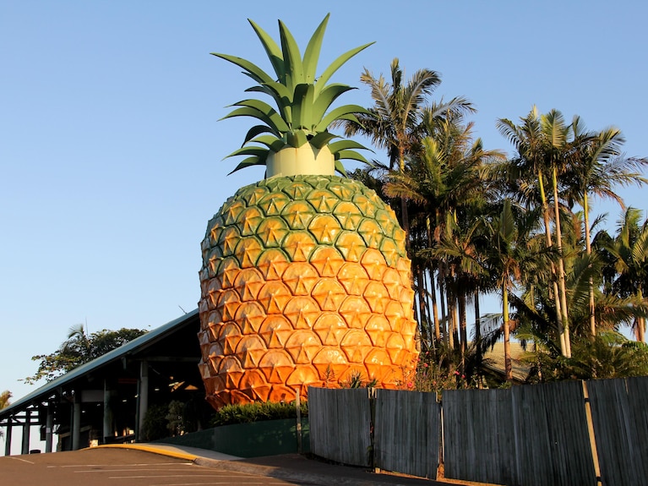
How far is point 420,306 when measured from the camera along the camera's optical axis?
104 ft

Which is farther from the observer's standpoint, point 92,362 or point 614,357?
point 92,362

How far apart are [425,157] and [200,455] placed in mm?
15969

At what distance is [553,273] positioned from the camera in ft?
89.5

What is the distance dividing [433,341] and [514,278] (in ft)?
17.1

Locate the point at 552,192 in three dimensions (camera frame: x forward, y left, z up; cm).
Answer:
(3094, -974, 216)

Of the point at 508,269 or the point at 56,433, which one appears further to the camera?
the point at 56,433

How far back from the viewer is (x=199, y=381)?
32.4m

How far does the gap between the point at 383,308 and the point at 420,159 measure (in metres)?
12.3

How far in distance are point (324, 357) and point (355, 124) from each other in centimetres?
1629

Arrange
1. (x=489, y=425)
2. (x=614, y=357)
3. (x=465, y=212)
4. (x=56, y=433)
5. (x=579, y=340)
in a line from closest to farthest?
(x=489, y=425) → (x=614, y=357) → (x=579, y=340) → (x=465, y=212) → (x=56, y=433)

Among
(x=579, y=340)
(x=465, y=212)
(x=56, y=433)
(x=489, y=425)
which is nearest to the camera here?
(x=489, y=425)

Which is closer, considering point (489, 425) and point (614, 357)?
point (489, 425)

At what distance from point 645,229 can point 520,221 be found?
27.6 ft

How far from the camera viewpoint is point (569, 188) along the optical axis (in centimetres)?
3163

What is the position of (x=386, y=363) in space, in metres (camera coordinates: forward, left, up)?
(19.61, -1.69, -3.23)

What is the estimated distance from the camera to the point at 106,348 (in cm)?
5515

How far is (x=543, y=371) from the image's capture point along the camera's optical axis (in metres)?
23.3

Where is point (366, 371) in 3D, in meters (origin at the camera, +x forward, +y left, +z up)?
(19.22, -1.12, -3.39)

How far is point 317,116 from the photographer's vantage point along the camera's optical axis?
21875mm

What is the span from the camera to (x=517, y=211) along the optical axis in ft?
103

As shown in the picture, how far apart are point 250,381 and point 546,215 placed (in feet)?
51.7

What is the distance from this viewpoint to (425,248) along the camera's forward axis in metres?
29.0
